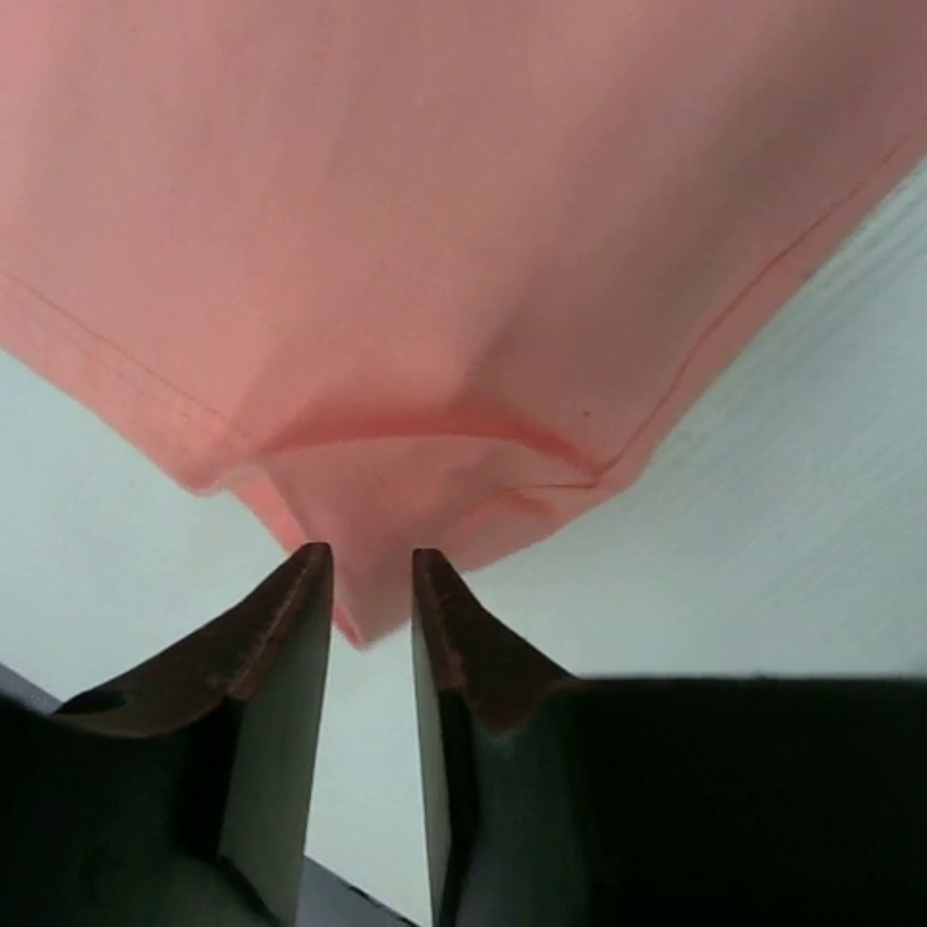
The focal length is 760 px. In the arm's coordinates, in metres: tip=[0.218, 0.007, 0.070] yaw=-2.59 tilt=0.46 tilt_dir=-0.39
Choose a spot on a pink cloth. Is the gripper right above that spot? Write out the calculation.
Pink cloth: at (396, 269)
Where the gripper would land: (443, 435)
Gap right in the image ≈ -0.013 m
Gap up in the image ≈ 0.042 m
Image right, in the arm's axes = (cos(yaw), sin(yaw)) = (cos(-2.59), sin(-2.59)) = (-0.852, -0.524)
Image up, in the arm's axes = (-sin(yaw), cos(yaw)) = (0.524, -0.852)
Move = gap right · image right + gap up · image up = -0.013 · (-0.852, -0.524) + 0.042 · (0.524, -0.852) = (0.033, -0.029) m
Target = tip + move = (0.218, 0.007) + (0.033, -0.029) = (0.251, -0.022) m
Distance to move = √(0.033² + (-0.029)²) = 0.044 m
Lined up (within 0.02 m)? 0.044 ≥ 0.02, so no
